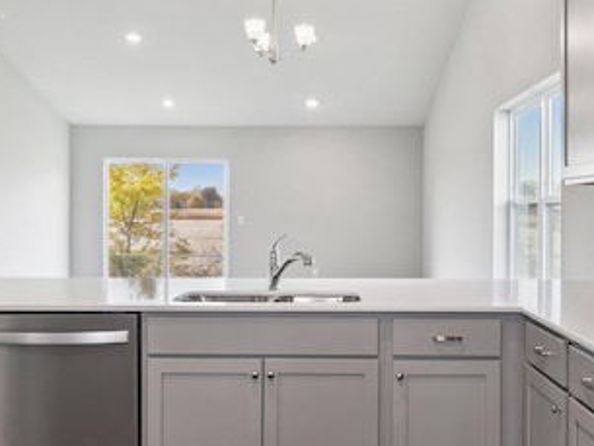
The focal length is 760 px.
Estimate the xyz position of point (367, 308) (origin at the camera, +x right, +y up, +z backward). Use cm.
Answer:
(25, -31, -272)

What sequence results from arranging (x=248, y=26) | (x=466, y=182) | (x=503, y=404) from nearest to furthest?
(x=503, y=404) < (x=248, y=26) < (x=466, y=182)

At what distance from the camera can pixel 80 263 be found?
989 centimetres

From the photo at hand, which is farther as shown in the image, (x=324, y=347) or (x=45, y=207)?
(x=45, y=207)

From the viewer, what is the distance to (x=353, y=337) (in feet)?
9.07

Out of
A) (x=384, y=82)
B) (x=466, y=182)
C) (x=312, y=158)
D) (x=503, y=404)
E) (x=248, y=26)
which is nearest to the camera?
(x=503, y=404)

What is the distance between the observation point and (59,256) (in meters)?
9.49

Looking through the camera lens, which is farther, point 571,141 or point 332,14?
point 332,14

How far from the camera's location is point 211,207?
32.5 feet

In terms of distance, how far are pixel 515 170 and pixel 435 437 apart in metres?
2.86

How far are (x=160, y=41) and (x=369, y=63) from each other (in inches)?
82.4

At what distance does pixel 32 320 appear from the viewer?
2779mm

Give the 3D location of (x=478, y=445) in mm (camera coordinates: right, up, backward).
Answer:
(662, -810, -2730)

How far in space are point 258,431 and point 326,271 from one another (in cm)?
693

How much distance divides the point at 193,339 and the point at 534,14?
2835 mm

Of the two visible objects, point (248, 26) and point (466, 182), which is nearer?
point (248, 26)

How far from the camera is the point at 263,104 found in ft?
29.4

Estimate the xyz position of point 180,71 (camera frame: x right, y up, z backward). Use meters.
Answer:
(-1.23, 1.60, -8.07)

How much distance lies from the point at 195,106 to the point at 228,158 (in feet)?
3.38

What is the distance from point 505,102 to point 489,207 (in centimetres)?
86

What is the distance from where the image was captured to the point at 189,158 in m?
9.86

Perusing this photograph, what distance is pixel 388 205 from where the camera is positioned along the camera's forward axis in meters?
9.79

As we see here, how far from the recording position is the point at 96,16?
7019 mm
